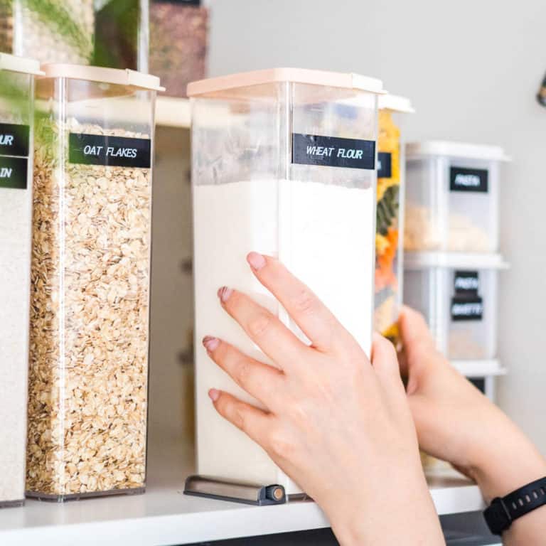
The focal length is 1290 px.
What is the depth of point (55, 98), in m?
0.835
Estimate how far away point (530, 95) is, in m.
1.135
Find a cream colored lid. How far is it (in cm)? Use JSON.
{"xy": [286, 77], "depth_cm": 84.1}
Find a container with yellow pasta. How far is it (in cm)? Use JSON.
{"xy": [389, 216], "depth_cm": 103.1}
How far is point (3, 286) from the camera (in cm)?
80.6
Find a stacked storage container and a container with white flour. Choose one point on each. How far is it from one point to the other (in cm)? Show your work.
Stacked storage container: at (455, 248), depth ≈ 113.1 cm
Container with white flour: at (282, 214), depth ≈ 83.4 cm
Difference in the image plane ≈ 15.5 cm
Depth difference = 113.1 - 83.4 = 29.7 cm
Straight-line distance = sqrt(difference in the image plane^2 + depth difference^2) = sqrt(15.5^2 + 29.7^2) = 33.5 cm
